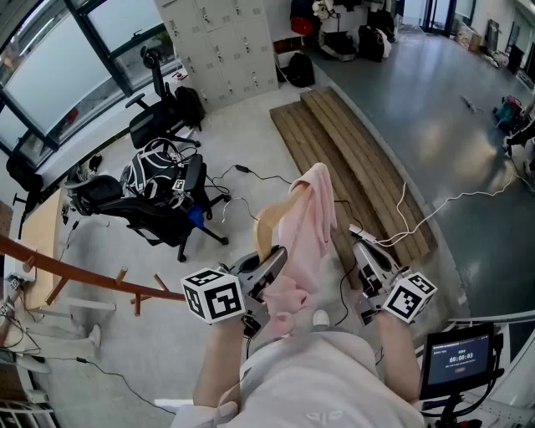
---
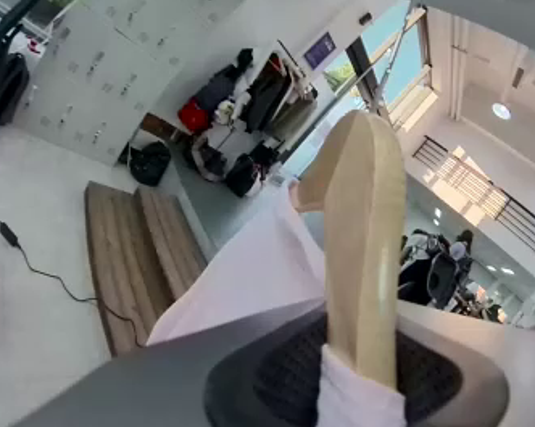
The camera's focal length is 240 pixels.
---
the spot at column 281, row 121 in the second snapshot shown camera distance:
8.1 feet
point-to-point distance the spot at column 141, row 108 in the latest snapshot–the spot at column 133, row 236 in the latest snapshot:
3.0 feet
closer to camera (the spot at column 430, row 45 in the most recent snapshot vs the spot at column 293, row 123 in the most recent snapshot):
the spot at column 293, row 123 in the most recent snapshot
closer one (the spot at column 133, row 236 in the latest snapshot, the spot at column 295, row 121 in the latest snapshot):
the spot at column 133, row 236 in the latest snapshot
